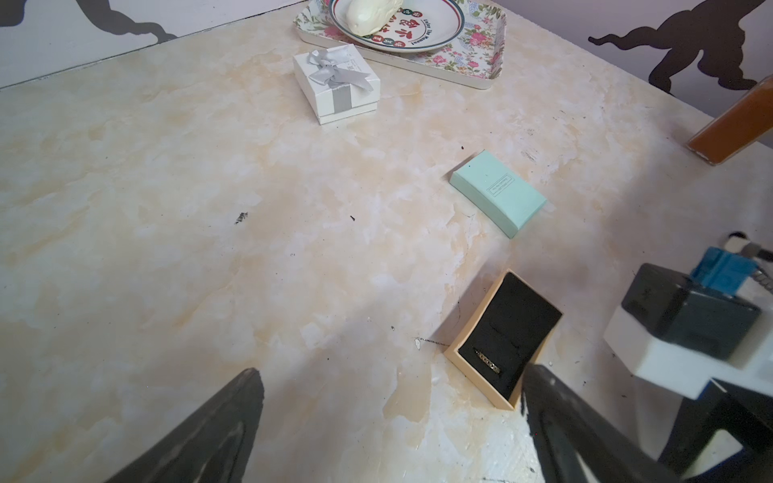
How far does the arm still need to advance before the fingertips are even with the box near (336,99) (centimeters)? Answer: 25.3cm.
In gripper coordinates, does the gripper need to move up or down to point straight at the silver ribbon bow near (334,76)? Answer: Up.
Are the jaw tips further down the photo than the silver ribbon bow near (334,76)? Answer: Yes.
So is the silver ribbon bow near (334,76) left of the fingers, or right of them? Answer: Left.
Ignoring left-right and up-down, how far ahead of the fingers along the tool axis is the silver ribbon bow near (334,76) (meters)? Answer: 0.262m.
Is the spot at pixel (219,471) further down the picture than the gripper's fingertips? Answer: Yes.
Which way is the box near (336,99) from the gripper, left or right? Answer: Left.
